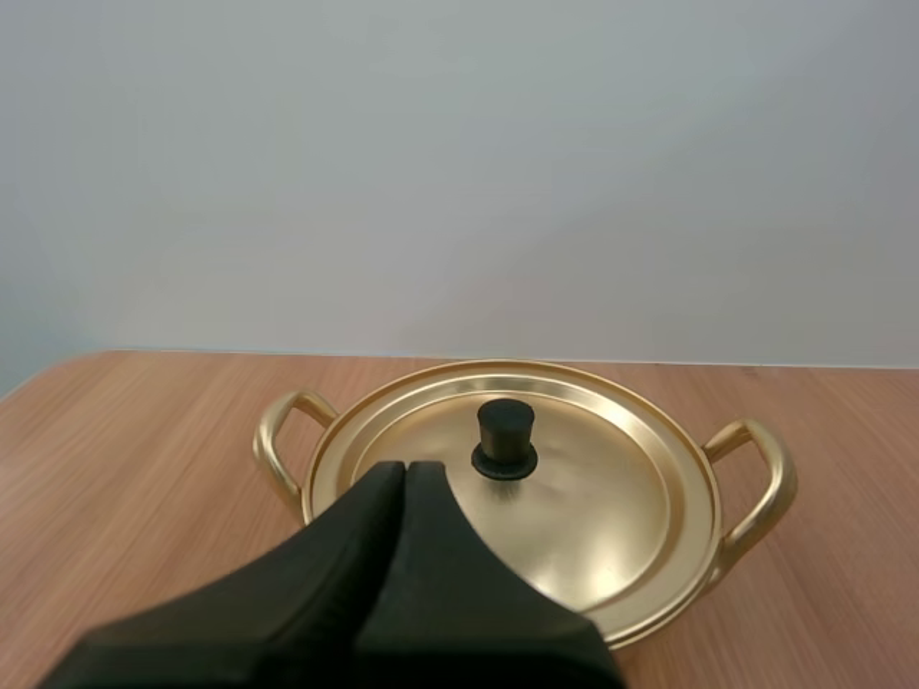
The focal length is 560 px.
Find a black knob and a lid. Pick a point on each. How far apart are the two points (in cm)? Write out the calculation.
Black knob: at (506, 455), depth ≈ 22.1 cm
Lid: at (592, 498), depth ≈ 21.6 cm
Difference across the image ≈ 3.7 cm
Depth difference = 22.1 − 21.6 = 0.5 cm
Straight-line distance = √(difference across the image² + depth difference²) = √(3.7² + 0.5²) = 3.7 cm
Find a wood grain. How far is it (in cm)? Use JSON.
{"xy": [135, 498], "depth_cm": 30.8}
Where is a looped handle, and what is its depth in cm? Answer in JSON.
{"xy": [310, 402], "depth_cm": 25.5}
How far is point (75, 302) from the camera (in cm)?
42.6
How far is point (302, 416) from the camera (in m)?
0.372
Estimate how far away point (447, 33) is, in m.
0.326
